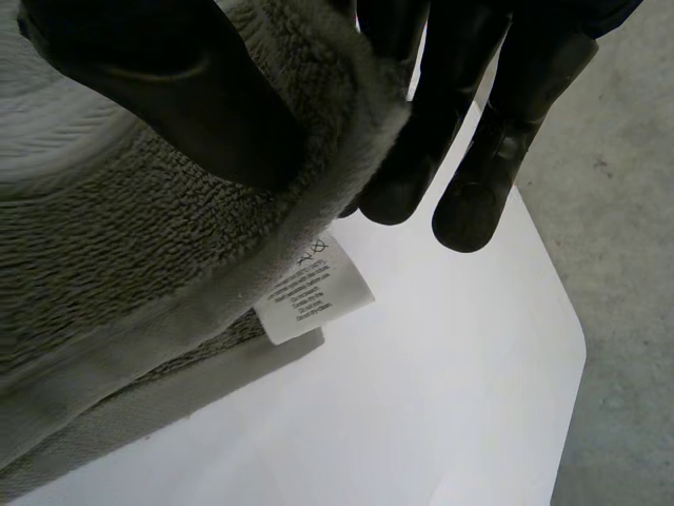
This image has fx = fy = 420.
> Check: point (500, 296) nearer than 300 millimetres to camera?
no
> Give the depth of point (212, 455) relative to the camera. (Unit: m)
approx. 0.171 metres
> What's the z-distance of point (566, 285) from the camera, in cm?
approx. 61.0 centimetres
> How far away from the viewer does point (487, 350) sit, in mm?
approx. 371 millimetres
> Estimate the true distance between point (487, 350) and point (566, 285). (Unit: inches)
approx. 12.5 inches
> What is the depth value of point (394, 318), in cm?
approx. 28.9 centimetres
